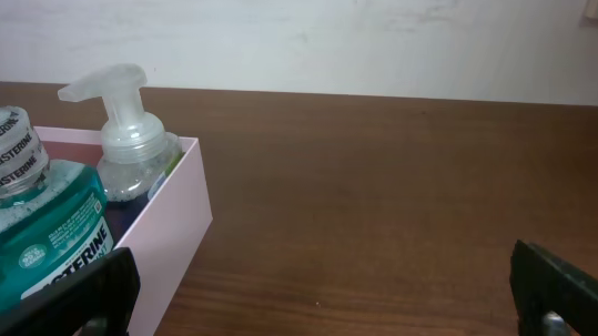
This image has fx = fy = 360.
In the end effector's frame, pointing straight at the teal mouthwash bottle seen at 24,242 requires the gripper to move down.
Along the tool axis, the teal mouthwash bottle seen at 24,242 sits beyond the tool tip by 5.6 centimetres.
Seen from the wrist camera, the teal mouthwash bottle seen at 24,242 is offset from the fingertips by 13.1 centimetres to the left.
